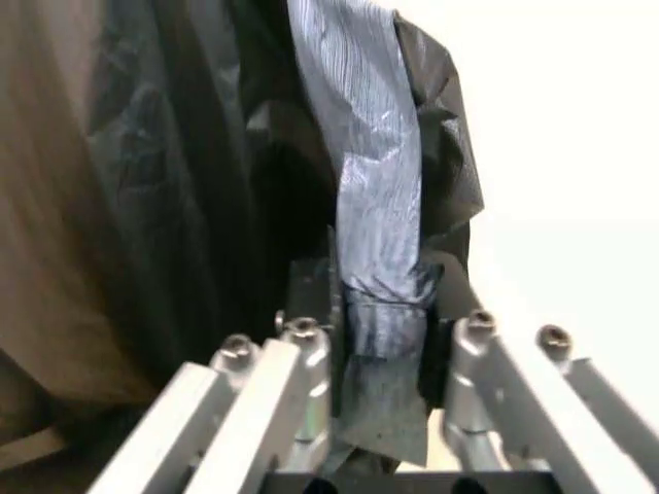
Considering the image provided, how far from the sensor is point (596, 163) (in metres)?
0.234

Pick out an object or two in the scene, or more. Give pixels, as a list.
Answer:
- bag [375, 227]

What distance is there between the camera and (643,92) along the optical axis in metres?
0.214
